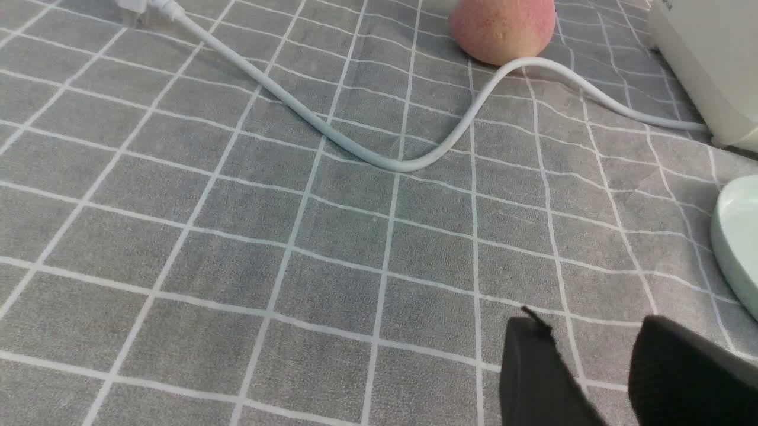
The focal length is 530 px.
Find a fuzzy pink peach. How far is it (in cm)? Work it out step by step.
Location: (503, 29)
Endpoints: (451, 33), (553, 33)
Size in pixels = 553 - 451 = 102 px
Real size ~ 7.5 cm
Distance from the camera = focal length * real size / size in pixels = 530 * 7.5 / 102 = 39.0 cm
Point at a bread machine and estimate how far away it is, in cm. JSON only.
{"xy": [711, 60], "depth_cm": 44.5}
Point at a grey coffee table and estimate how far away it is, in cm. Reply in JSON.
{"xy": [237, 236], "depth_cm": 23.3}
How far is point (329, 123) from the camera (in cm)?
31.1
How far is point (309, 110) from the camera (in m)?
0.30
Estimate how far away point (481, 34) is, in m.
0.40
